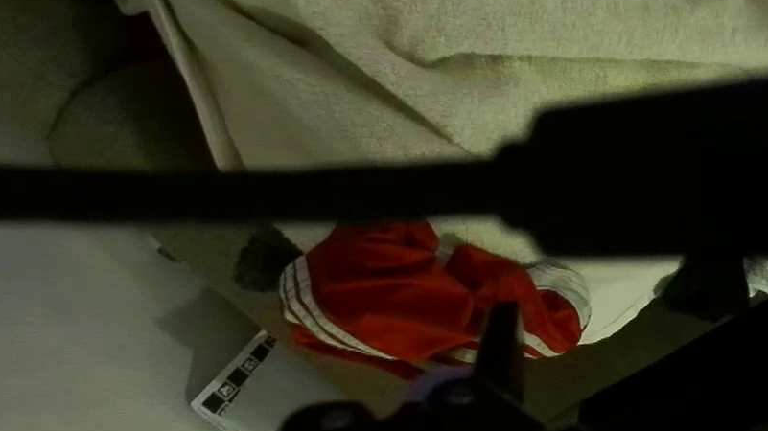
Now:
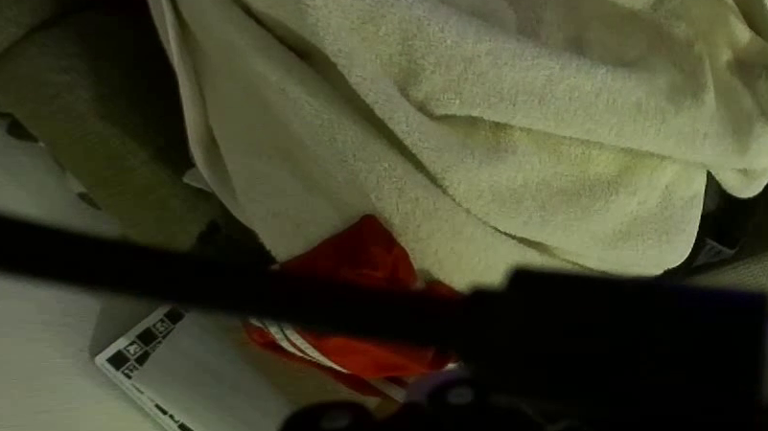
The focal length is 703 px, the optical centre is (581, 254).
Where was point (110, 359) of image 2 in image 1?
[206, 403]
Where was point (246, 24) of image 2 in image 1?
[238, 22]
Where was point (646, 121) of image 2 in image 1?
[660, 24]
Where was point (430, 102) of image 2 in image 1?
[417, 48]
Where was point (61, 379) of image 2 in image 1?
[162, 427]
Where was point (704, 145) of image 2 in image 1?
[735, 40]
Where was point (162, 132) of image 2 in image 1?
[203, 164]
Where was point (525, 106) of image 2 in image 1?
[517, 30]
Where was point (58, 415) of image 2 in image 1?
out of view
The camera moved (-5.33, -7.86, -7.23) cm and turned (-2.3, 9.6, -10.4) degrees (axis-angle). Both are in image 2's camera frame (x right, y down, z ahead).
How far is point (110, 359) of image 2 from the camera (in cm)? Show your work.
In image 1: (206, 403)
Lens distortion: small
Corrected for the turn = (206, 403) rotated by (2.3, -9.6, 10.4) degrees = (20, 300)
Disparity in x = 20 − 110 = -90 px
Pixels from centre = 20 − 581 = -561 px
Depth = (focal length × move right − pixels from centre × move ahead) ÷ disparity = (703 × (-5.33) − (-561) × (-7.23)) ÷ (-90) = (-3746.99 − 4056.03) ÷ (-90) = -7803.02 ÷ (-90) = 86.7 cm
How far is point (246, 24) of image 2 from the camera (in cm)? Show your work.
In image 1: (238, 22)
Lens distortion: small
Corrected for the turn = (238, 22) rotated by (2.3, -9.6, 10.4) degrees = (129, -112)
Disparity in y = -112 − 24 = -136 px
Pixels from centre = -112 − 254 = -366 px
Depth = (focal length × move down − pixels from centre × move ahead) ÷ disparity = (703 × (-7.86) − (-366) × (-7.23)) ÷ (-136) = (-5525.58 − 2646.18) ÷ (-136) = -8171.76 ÷ (-136) = 60.1 cm
